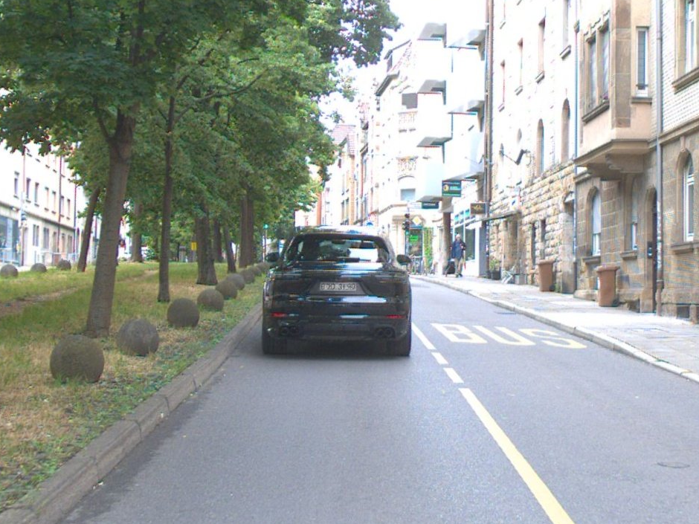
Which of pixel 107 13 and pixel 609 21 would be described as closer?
pixel 107 13

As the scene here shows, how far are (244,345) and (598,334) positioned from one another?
633cm

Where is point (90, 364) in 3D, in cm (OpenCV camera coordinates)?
(-233, 88, 1100)

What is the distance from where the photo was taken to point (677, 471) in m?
8.19

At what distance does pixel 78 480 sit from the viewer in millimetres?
7144

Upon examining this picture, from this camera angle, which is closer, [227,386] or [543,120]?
[227,386]

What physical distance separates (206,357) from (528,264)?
28688mm

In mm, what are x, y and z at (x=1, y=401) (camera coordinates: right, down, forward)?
(-2814, 1079, 9931)

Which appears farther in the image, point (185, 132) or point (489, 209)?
point (489, 209)

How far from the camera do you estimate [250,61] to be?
952 inches

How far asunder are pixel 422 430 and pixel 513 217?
117 ft

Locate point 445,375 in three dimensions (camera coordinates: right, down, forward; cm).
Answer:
(111, 124, 1379)

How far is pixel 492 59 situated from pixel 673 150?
1062 inches

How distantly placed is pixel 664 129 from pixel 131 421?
1797cm

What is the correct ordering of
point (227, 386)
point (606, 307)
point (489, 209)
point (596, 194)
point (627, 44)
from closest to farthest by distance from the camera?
point (227, 386) < point (627, 44) < point (606, 307) < point (596, 194) < point (489, 209)

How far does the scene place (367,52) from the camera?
32.3 metres

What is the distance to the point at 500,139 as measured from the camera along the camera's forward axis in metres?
48.6

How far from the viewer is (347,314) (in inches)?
584

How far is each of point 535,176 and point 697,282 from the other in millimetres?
18426

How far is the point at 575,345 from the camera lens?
18807 millimetres

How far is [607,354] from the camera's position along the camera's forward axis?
57.4 ft

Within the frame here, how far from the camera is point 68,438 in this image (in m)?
7.96

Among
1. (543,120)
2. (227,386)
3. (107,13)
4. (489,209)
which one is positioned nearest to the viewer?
(227,386)
